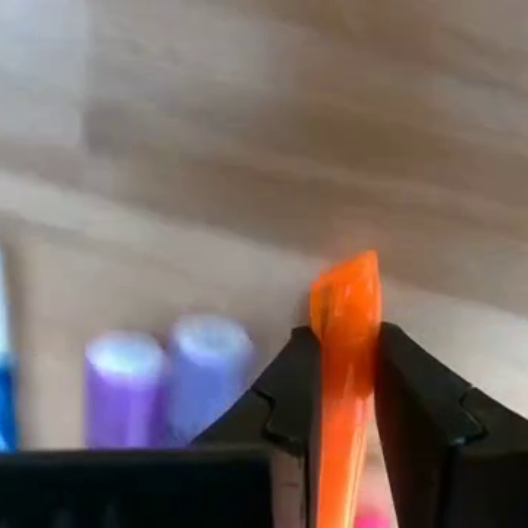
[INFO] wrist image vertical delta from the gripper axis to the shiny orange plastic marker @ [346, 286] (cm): 1.5 up
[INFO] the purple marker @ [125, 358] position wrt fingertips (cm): 5.0 to the left, 0.2 down, 0.2 back
